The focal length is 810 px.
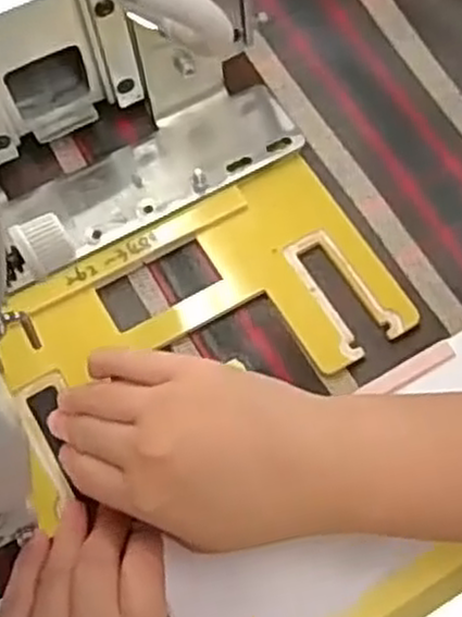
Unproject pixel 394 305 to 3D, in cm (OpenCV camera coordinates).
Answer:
(8.4, -0.2, 41.1)

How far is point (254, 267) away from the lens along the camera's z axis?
0.42 metres

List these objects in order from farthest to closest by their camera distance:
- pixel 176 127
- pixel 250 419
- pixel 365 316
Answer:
pixel 176 127 → pixel 365 316 → pixel 250 419

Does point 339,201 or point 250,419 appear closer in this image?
point 250,419

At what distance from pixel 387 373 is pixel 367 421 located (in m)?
0.07

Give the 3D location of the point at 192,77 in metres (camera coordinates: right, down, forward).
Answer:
(-0.020, -0.122, 0.438)

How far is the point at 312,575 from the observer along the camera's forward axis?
0.36 metres

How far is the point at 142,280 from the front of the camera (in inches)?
16.93

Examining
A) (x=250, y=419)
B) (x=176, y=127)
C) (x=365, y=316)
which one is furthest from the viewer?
(x=176, y=127)

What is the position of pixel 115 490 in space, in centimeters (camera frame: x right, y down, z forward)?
(-4.7, 7.4, 33.0)

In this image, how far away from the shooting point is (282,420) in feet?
1.07

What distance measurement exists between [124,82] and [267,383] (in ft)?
0.62

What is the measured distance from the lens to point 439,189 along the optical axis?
0.44 meters

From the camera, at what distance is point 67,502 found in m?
0.37

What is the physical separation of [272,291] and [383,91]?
0.460 feet

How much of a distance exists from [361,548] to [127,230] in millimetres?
200

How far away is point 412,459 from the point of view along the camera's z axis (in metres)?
0.33

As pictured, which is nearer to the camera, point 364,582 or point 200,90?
point 364,582

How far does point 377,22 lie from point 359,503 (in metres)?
0.29

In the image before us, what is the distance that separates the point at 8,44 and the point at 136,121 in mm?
84

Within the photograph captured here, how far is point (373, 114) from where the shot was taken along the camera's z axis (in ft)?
1.50

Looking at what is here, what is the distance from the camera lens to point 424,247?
428 millimetres
